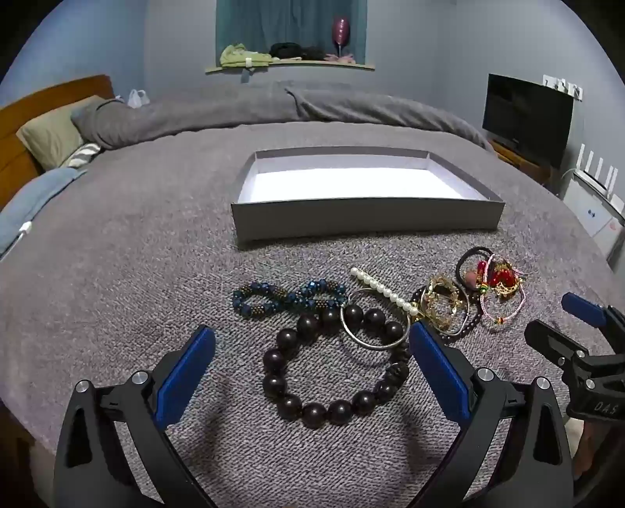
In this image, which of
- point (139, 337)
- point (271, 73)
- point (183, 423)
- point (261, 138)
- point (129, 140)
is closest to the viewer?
point (183, 423)

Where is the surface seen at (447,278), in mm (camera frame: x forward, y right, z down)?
(181, 114, 17)

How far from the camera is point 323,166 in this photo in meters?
0.351

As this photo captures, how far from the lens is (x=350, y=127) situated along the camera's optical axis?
630 millimetres

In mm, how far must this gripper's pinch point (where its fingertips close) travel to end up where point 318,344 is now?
25

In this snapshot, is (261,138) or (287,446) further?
(261,138)

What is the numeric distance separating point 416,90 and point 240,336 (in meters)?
2.773

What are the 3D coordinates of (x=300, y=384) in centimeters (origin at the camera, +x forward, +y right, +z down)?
(13.0, -0.7, 7.5)

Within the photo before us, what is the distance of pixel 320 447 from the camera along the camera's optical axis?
4.06 inches

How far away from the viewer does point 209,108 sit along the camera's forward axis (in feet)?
2.297

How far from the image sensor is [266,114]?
0.707 metres

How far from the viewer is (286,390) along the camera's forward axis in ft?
0.407

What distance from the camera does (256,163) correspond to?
33.3cm

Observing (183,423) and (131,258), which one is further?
(131,258)

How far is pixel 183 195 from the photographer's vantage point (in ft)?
0.998

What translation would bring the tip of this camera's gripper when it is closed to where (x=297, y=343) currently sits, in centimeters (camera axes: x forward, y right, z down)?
(1.1, -0.9, 1.8)

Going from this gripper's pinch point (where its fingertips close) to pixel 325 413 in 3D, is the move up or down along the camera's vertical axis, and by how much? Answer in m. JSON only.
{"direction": "down", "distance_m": 0.051}

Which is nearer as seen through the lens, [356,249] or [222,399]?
[222,399]

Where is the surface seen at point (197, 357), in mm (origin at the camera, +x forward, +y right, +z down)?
(86, -48, 41)

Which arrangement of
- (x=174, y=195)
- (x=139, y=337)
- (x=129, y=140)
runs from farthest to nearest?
1. (x=129, y=140)
2. (x=174, y=195)
3. (x=139, y=337)

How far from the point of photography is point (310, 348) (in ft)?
0.471

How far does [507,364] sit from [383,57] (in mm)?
2643

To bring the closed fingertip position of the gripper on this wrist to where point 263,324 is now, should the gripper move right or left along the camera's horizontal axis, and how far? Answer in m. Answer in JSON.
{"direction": "left", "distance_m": 0.031}

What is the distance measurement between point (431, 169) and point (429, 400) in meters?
0.358

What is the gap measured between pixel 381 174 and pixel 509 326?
0.275m

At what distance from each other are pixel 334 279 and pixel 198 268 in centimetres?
10.8

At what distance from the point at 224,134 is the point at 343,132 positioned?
0.348m
